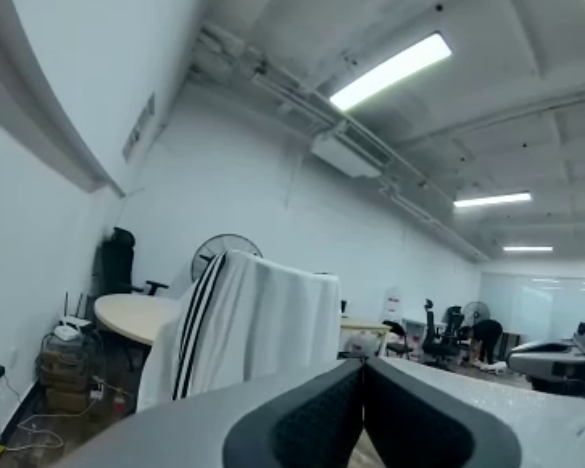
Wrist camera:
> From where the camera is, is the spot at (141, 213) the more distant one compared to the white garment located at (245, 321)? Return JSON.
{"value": true}
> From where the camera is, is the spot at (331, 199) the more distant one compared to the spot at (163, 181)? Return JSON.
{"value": true}
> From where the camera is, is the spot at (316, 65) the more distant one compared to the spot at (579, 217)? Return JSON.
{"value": false}
